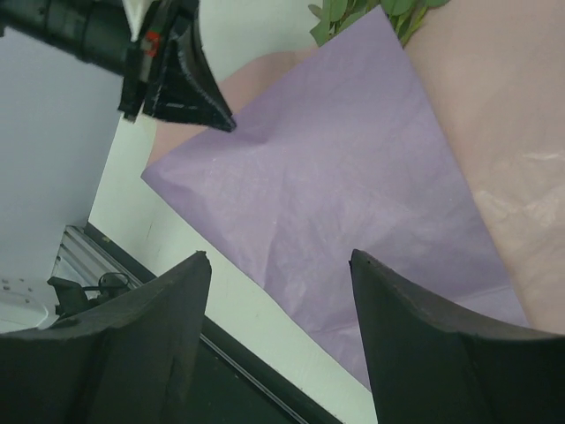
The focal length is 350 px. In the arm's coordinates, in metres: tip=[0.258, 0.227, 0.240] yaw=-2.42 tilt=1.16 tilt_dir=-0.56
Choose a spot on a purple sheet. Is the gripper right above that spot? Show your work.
Purple sheet: pixel (336, 163)
Where the gripper would land: (413, 271)
Offset right in the image ≈ -0.072 m
Offset up in the image ≈ 0.121 m
Image right, in the arm's axes = (cos(yaw), sin(yaw)) = (cos(-2.42), sin(-2.42)) = (-0.751, -0.661)
Image up, in the arm's axes = (-sin(yaw), cos(yaw)) = (0.661, -0.751)
Move = offset right · image right + offset up · image up = -0.072 · (-0.751, -0.661) + 0.121 · (0.661, -0.751) = (0.134, -0.043) m
Target = tip + move = (0.258, 0.227) + (0.134, -0.043) = (0.392, 0.184) m
Distance to move = √(0.134² + (-0.043)²) = 0.141 m
Lined up (within 0.02 m)? 0.141 ≥ 0.02, so no
